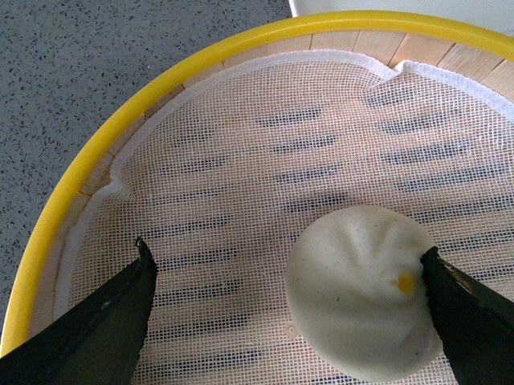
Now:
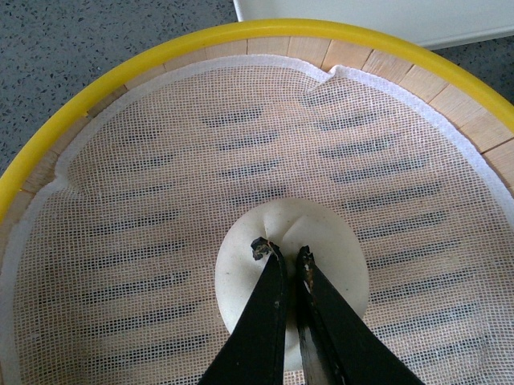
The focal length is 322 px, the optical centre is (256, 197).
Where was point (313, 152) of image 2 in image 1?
[374, 154]
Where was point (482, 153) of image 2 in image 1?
out of view
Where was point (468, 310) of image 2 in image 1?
out of view
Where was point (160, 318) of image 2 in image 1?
[210, 327]
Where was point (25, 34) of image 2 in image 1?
[78, 34]
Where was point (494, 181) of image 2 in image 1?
out of view
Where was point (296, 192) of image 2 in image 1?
[355, 198]
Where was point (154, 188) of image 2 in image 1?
[205, 190]
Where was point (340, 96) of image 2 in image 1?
[405, 93]
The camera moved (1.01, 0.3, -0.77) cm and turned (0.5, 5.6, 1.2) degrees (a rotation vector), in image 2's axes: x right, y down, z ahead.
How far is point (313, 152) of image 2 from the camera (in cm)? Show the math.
Match in image 1: (374, 154)
Lens distortion: small
With the camera's turn undone = (374, 154) rotated by (-0.5, -5.6, -1.2) degrees = (338, 156)
Parallax in x = 338 - 313 = 25 px
Pixels from centre = 338 - 256 = 82 px
Depth = (focal length * move right - pixels from centre * move ahead) / parallax = (322 * 1.01 - 82 * (-0.77)) / 25 = (325.22 - (-63.14)) / 25 = 388.36 / 25 = 15.5 cm
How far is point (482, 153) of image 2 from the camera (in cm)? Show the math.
Match in image 1: out of view, so can't triangulate
Estimated depth ≈ 13.7 cm
